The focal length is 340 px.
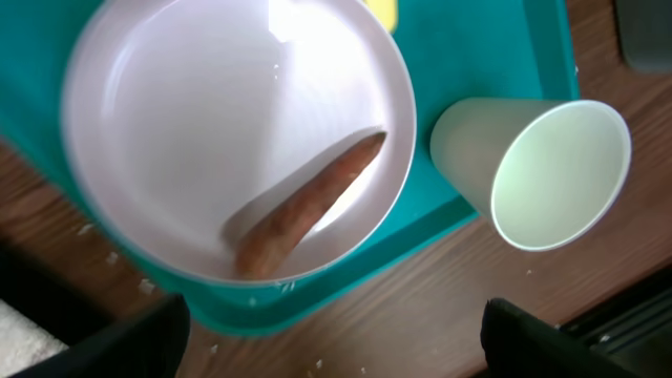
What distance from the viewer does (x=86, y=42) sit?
0.157 metres

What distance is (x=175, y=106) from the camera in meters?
0.190

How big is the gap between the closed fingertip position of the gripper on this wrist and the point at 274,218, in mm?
125

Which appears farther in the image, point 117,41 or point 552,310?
point 552,310

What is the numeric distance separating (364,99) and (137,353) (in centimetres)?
17.3

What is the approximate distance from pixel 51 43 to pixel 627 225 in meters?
0.447

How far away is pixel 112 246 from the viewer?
0.218m

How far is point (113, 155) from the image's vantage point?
18.6cm

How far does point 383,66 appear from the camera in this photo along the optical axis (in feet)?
0.633

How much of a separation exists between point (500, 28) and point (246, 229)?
20.8 cm

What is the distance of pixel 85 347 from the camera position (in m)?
0.063

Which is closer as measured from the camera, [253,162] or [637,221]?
[253,162]

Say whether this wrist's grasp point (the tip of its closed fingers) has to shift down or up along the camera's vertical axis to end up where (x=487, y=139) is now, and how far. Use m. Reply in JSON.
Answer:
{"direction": "up", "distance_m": 0.059}

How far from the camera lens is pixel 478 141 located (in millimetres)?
176

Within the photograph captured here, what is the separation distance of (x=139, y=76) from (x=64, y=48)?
0.119 ft

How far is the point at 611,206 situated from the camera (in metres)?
0.298

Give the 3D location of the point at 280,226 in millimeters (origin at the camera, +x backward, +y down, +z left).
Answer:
(-210, 22, 34)

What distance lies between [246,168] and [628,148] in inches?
8.00

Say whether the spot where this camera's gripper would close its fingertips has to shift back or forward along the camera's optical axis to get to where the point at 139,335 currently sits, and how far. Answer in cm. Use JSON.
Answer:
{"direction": "back", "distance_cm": 2.3}

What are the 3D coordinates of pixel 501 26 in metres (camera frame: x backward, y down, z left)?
(-0.214, -0.103, -0.104)

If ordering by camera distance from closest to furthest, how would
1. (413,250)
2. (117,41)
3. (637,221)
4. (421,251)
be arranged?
(117,41) → (413,250) → (421,251) → (637,221)

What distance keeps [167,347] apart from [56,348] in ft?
0.565

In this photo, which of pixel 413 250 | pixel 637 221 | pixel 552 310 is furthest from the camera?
pixel 552 310

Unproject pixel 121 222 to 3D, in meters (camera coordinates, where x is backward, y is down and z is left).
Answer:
(-0.193, 0.018, 0.123)

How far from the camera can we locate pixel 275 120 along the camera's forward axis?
0.204m

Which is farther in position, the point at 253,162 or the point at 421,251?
the point at 421,251

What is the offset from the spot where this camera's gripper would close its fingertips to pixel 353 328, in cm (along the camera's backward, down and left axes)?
(-19.6, 8.5, -1.5)
